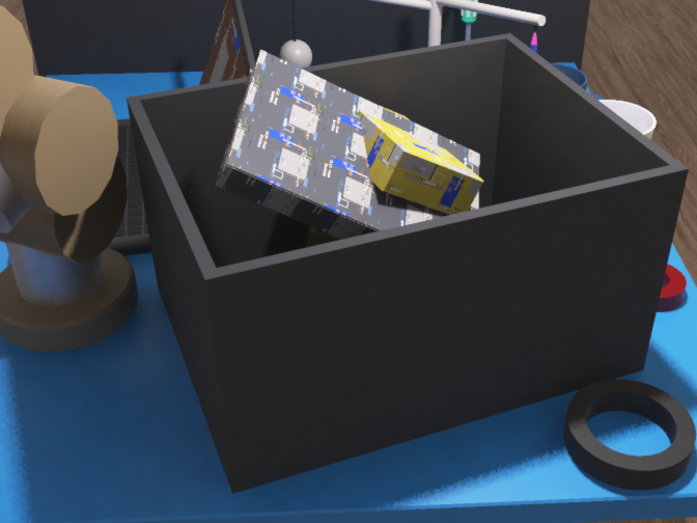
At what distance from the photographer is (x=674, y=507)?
0.78 m

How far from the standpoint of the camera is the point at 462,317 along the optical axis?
768mm

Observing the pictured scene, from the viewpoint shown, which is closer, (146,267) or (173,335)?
(173,335)

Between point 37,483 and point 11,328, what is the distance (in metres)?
0.18

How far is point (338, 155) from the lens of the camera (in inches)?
31.88

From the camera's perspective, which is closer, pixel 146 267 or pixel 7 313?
pixel 7 313

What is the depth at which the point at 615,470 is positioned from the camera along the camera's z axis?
77.4cm

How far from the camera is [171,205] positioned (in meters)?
0.74

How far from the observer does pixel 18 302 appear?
939 mm

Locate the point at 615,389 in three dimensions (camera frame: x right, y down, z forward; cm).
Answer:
(23.7, 11.4, 84.3)

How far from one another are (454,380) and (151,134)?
33.4 cm

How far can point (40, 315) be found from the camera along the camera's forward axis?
92.1 centimetres

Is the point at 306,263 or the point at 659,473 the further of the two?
the point at 659,473

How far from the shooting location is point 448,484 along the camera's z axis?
0.79 meters

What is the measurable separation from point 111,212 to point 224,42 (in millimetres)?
350

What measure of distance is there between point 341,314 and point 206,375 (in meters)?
0.13

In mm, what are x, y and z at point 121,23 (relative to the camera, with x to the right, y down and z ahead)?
(-329, -346, 1396)

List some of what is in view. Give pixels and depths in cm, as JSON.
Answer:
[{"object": "box", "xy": [417, 168], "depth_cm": 79.2}, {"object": "ball", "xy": [296, 53], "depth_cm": 120.6}]
